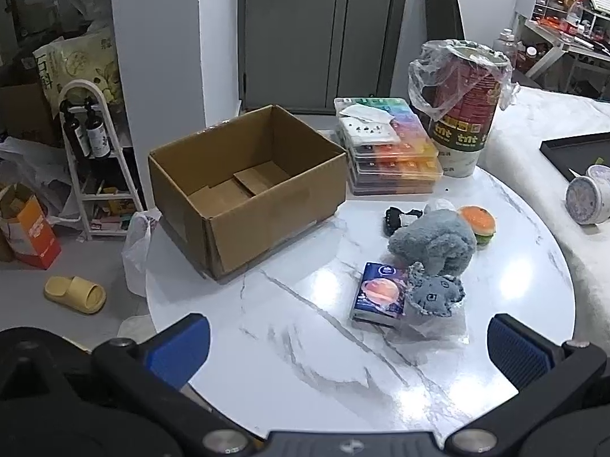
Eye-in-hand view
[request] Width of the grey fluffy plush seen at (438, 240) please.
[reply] About 8 cm
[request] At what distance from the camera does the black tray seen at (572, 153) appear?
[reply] About 129 cm
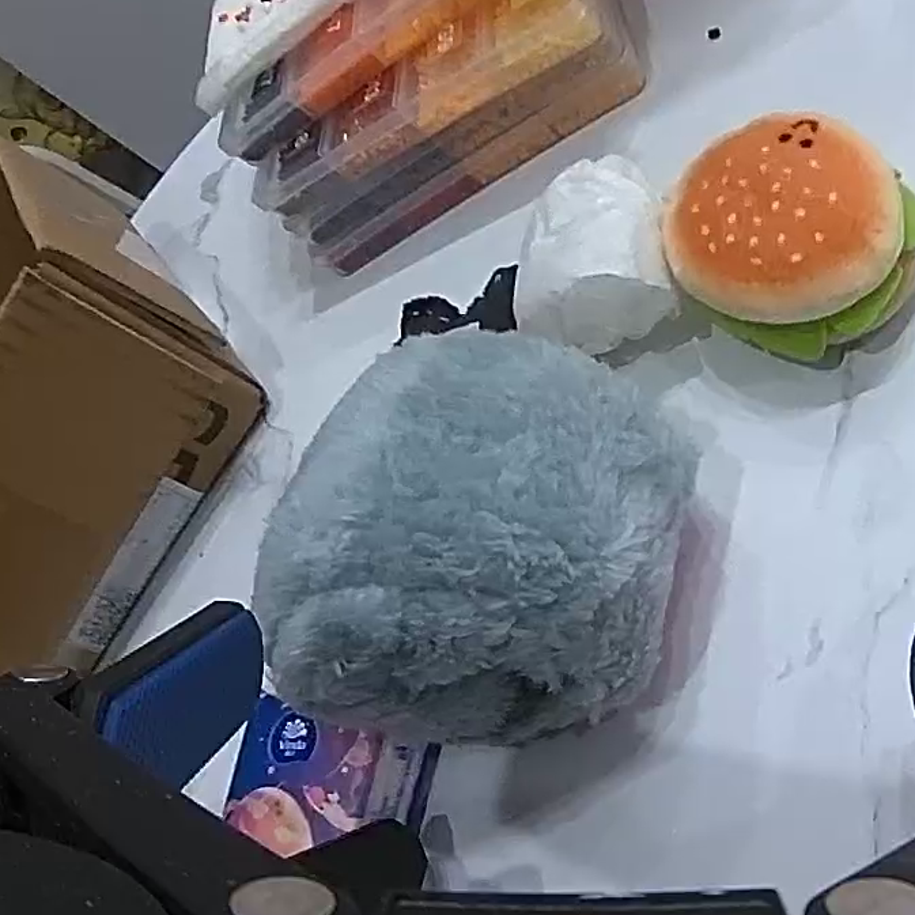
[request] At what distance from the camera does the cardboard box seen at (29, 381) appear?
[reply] About 27 cm
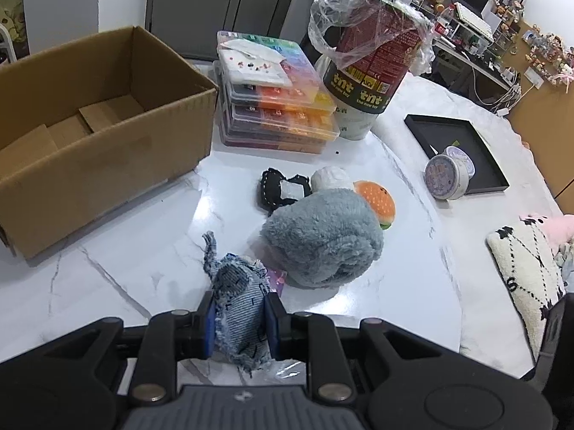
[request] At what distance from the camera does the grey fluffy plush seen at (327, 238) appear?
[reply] About 22 cm
